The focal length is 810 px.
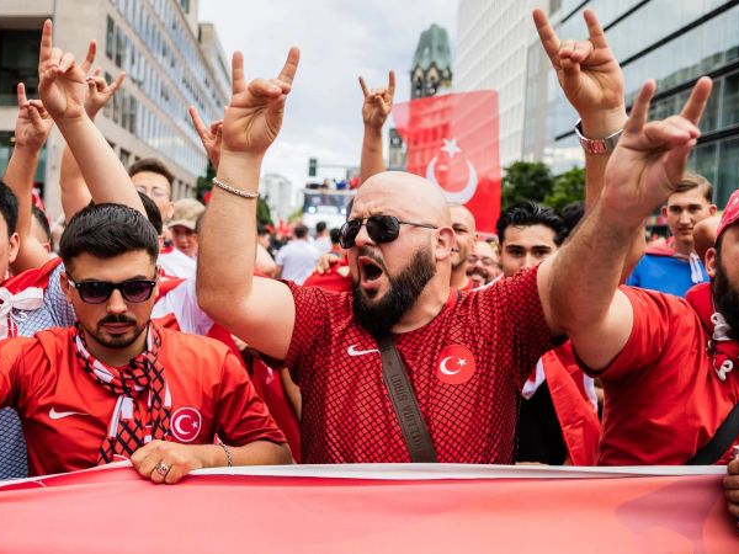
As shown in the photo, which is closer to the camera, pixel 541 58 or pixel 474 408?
pixel 474 408

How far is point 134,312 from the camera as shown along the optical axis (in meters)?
2.64

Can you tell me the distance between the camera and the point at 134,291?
8.71 feet

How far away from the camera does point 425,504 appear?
7.53ft

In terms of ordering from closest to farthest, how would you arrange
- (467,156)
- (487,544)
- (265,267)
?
(487,544) → (265,267) → (467,156)

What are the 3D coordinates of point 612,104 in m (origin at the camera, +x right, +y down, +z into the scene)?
(0.76, -0.54, 2.52)

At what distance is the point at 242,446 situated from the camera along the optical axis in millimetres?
2661

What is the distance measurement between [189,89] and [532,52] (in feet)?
103

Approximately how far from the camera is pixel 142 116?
4982 cm

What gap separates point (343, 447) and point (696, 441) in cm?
106

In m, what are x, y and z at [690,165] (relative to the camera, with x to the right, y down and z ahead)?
(14.93, -5.19, 37.18)

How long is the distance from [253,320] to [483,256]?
4.07 m

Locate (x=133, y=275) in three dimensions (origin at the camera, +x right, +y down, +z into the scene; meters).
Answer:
(-0.77, -0.01, 2.68)

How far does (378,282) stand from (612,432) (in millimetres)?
887

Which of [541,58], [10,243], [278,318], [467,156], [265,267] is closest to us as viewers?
[278,318]

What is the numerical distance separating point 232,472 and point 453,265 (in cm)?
236

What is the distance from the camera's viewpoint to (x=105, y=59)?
39.3 m

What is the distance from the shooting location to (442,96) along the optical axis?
826cm

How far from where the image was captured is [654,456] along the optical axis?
2.39m

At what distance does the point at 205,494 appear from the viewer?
2329mm

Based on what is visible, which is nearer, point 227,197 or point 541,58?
point 227,197

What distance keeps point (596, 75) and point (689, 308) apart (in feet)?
2.61

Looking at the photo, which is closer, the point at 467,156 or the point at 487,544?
the point at 487,544
